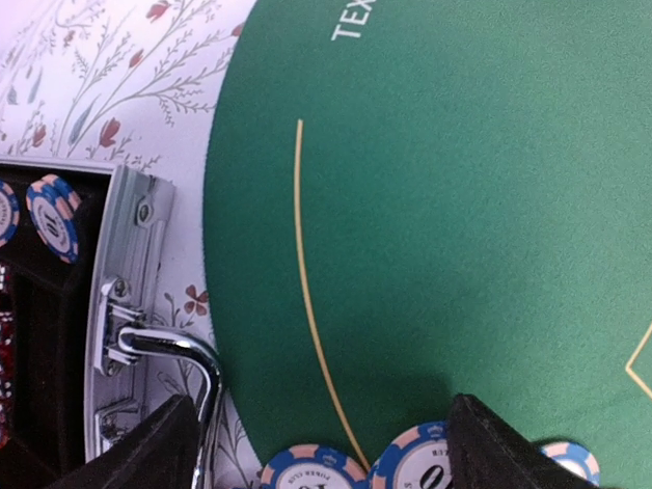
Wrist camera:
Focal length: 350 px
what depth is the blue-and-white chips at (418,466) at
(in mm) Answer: 91 mm
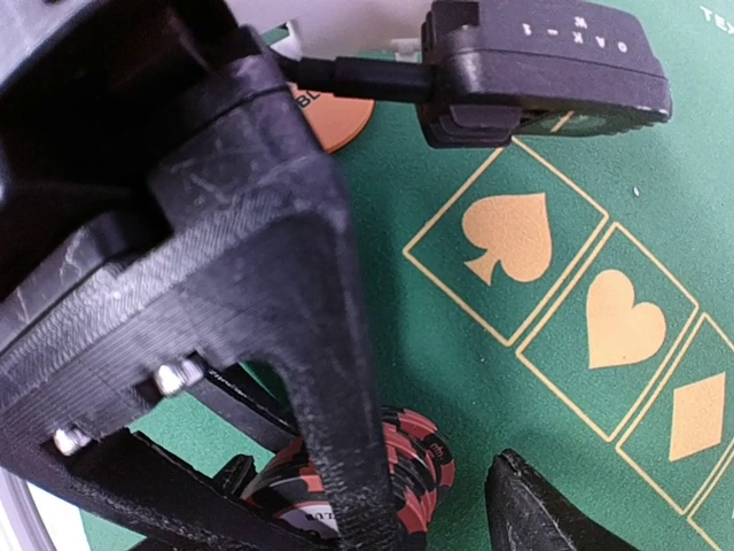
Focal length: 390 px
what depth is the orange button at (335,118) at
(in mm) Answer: 129 mm
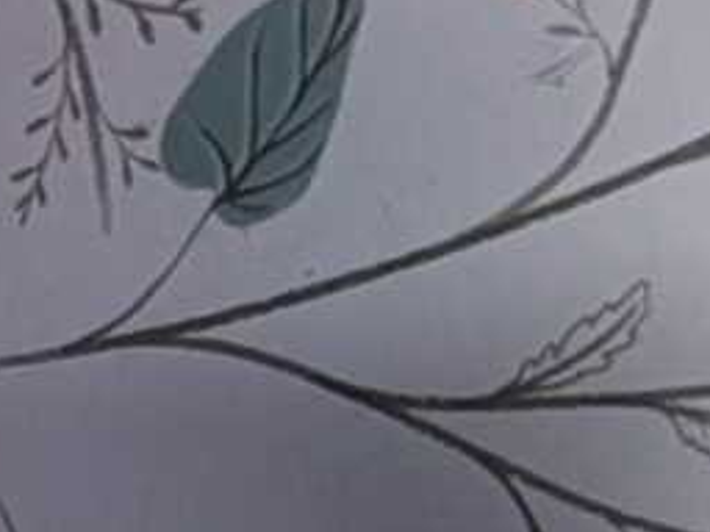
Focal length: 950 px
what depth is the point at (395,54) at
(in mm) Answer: 93 mm
